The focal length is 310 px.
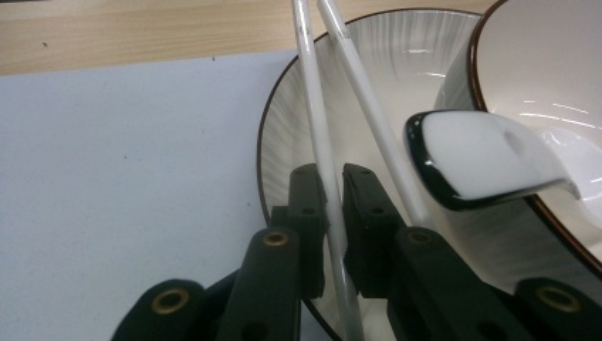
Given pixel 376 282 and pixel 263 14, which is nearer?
pixel 376 282

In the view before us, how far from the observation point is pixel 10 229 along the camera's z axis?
0.121 m

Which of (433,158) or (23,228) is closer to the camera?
(433,158)

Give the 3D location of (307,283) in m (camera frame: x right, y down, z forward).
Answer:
(0.002, 0.028, 0.077)

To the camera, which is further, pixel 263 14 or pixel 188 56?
pixel 263 14

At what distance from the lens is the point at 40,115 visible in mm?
147

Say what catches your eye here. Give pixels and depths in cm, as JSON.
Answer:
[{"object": "white spoon", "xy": [482, 166], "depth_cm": 4.8}, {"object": "plate", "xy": [284, 121], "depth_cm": 12.5}]

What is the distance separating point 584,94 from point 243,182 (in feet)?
0.457

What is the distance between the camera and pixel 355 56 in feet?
0.377

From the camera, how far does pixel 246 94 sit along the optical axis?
0.534 ft

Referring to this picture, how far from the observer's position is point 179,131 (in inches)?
5.86

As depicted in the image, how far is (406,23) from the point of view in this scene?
0.529 feet

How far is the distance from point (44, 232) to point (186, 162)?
0.060m

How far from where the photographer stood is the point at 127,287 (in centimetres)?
11.4

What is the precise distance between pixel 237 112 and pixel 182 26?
0.362 feet

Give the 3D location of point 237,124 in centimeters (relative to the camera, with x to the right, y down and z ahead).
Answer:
(-3.2, -2.3, 15.3)

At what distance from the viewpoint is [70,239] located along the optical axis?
0.397ft

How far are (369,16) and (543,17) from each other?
0.243 ft
